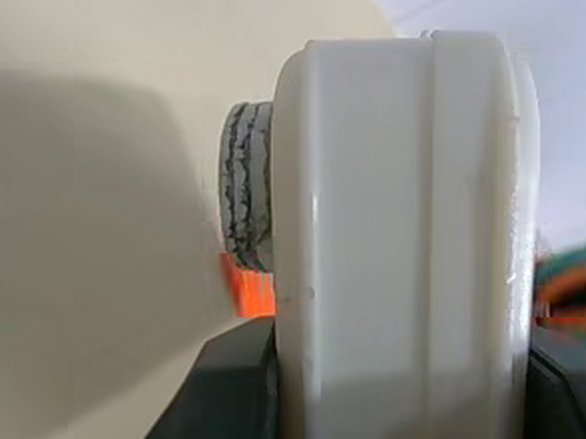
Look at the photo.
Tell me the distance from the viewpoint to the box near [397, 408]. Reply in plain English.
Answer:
Approximately 3.0 inches.
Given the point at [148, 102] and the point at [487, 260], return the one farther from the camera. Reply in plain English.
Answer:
I'd go with the point at [148, 102].
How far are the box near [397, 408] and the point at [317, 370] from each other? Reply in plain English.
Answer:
The distance is about 0.3 inches.
